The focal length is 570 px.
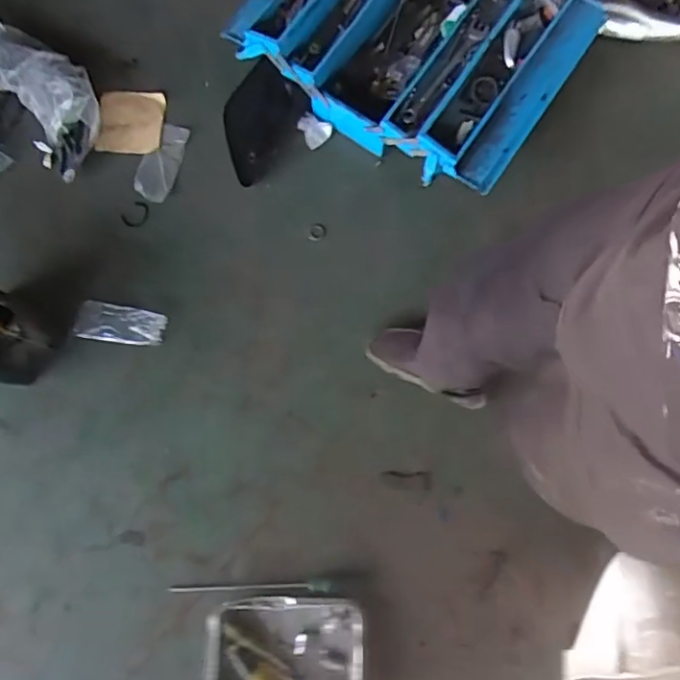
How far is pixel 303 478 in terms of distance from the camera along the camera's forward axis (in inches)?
45.89

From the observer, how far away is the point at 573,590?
1.119 meters

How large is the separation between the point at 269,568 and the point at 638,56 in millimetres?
1359

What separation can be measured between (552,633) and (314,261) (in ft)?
2.896

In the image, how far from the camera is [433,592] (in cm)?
114.6

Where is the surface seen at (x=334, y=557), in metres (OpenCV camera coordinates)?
(-0.011, 0.434, 1.154)

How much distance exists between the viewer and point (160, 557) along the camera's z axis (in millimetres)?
1148

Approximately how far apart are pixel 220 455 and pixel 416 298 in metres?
0.544

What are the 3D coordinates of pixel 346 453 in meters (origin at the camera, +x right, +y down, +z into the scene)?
(0.012, 0.232, 1.176)

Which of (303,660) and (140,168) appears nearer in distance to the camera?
(303,660)

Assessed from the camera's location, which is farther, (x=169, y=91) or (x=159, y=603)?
(x=169, y=91)

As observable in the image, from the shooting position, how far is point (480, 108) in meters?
1.172

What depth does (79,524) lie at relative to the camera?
1.148m

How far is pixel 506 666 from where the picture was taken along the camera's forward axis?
109.3cm

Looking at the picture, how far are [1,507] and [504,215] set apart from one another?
1193 millimetres

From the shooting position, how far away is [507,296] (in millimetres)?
660

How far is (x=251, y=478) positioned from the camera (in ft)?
3.791

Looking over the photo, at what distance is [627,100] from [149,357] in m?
1.174

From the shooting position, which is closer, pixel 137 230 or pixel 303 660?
pixel 303 660

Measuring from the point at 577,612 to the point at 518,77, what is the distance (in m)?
1.060

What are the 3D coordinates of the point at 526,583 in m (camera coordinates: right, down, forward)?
(0.363, 0.474, 1.135)
